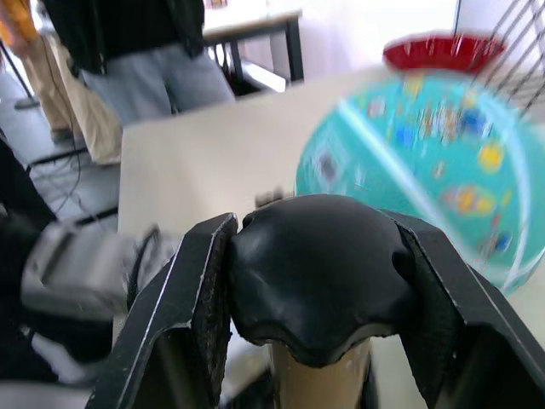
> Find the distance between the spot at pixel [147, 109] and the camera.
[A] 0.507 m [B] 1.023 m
[B] 1.023 m
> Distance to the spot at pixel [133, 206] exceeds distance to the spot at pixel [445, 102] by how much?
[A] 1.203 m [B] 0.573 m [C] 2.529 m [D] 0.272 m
[D] 0.272 m
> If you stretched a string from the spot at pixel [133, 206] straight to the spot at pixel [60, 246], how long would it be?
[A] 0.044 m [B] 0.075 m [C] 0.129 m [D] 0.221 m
[D] 0.221 m
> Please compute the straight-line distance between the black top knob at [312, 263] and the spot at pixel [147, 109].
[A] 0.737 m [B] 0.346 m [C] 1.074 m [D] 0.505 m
[C] 1.074 m
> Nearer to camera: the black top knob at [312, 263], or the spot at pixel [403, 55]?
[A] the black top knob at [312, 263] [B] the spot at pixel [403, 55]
[A] the black top knob at [312, 263]
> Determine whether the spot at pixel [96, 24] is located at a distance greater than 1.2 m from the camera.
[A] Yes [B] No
[B] No
